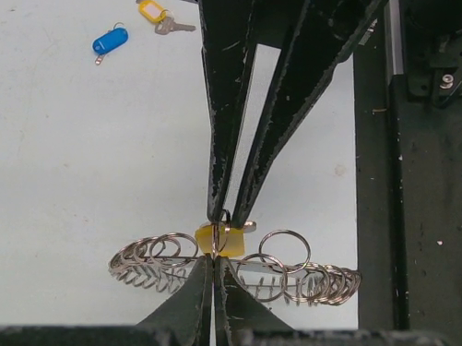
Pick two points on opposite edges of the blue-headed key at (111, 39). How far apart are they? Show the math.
Real size ~ 4.8 cm
Opposite edges: (96, 53), (124, 29)
Size in the image = sqrt((124 - 96)**2 + (53 - 29)**2) = 37 px
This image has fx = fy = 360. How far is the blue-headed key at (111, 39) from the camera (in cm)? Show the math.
Distance from the camera = focal length * real size / size in the image = 360 * 4.8 / 37 = 46.7 cm
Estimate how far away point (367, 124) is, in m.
0.39
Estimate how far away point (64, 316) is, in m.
0.37
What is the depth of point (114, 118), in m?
0.43
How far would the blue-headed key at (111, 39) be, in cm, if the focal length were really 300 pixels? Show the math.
Distance from the camera = focal length * real size / size in the image = 300 * 4.8 / 37 = 38.9 cm
